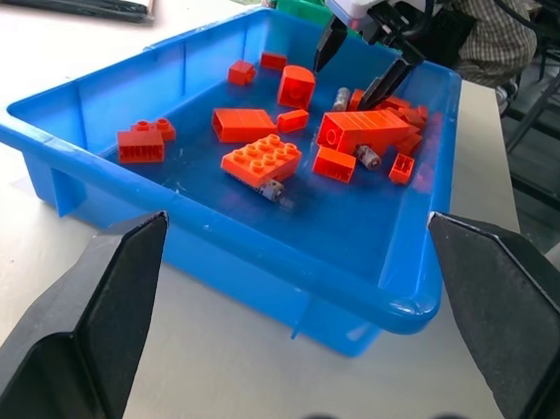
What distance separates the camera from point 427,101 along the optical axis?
428 mm

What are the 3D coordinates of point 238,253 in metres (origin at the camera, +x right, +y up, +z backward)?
(-0.017, -0.018, -0.162)

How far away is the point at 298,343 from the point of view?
0.199 m

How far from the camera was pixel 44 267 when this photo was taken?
19.9 centimetres

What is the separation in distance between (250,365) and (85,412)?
0.421ft

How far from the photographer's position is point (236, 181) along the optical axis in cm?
28.1

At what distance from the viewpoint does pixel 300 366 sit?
7.48 inches

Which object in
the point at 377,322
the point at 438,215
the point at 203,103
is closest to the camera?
the point at 438,215

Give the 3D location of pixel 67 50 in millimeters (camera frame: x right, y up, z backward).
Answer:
(-222, 167, -397)

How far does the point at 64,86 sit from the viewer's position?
219 mm

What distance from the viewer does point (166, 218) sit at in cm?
10.6

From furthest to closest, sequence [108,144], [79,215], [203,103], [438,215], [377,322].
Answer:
1. [203,103]
2. [108,144]
3. [79,215]
4. [377,322]
5. [438,215]

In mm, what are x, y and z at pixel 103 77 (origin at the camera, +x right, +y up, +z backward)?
(-112, 84, -244)

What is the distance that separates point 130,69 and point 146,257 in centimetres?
22.1

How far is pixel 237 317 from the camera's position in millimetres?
202

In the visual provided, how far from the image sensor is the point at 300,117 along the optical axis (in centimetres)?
34.9

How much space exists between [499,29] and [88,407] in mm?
1014

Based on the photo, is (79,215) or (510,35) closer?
(79,215)

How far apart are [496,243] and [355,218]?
19.8cm

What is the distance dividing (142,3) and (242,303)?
1.494ft

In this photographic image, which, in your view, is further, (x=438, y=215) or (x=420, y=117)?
(x=420, y=117)

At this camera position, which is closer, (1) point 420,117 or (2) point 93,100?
(2) point 93,100
